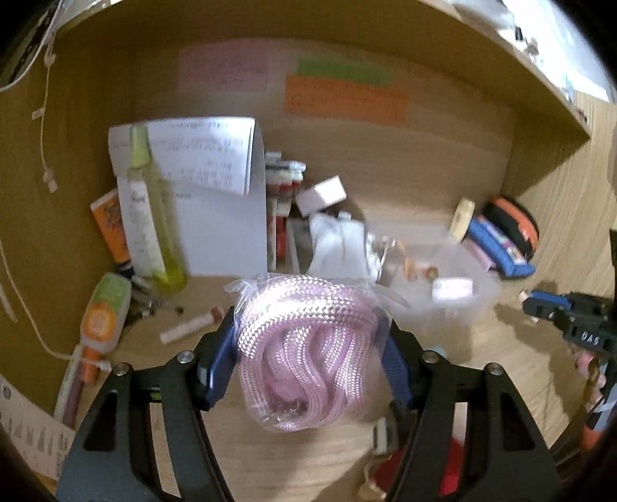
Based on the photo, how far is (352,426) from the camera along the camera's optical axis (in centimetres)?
17.0

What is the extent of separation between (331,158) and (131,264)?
1.175 feet

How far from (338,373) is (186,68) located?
424mm

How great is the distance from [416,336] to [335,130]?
32.5cm

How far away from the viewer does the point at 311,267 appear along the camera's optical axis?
0.832 feet

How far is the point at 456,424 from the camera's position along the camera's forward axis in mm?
158

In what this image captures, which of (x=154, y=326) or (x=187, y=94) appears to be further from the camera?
(x=187, y=94)

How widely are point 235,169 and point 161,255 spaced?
146 mm

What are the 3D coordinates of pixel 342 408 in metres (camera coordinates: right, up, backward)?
(0.017, -0.082, -0.103)

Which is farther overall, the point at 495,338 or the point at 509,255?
the point at 509,255

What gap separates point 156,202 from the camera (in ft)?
0.73

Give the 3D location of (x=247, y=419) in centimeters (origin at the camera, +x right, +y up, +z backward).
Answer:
(-5.5, -15.1, -16.9)

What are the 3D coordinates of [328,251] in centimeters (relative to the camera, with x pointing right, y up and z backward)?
(2.1, -0.1, -25.5)

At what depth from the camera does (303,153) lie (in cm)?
36.4

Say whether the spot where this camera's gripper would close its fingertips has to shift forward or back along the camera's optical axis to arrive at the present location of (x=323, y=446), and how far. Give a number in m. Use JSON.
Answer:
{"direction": "forward", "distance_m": 0.022}

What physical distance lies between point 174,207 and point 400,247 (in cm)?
34.3

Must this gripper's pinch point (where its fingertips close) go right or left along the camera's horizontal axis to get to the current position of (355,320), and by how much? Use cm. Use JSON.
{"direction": "right", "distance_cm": 1.9}

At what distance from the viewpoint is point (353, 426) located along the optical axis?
0.17m

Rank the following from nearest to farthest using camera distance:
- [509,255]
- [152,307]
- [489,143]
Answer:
[152,307]
[509,255]
[489,143]

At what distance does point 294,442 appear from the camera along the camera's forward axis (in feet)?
0.51

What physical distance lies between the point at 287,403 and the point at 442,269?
37.4cm

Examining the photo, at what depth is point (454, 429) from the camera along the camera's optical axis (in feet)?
0.51

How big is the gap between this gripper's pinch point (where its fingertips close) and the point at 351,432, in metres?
0.14

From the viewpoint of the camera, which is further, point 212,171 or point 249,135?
point 212,171

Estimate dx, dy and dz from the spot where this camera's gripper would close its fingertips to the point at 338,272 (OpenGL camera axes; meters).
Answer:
(0.031, 0.012, -0.112)

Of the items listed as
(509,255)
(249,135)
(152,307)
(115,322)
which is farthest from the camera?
(509,255)

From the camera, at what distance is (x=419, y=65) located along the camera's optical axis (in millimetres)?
280
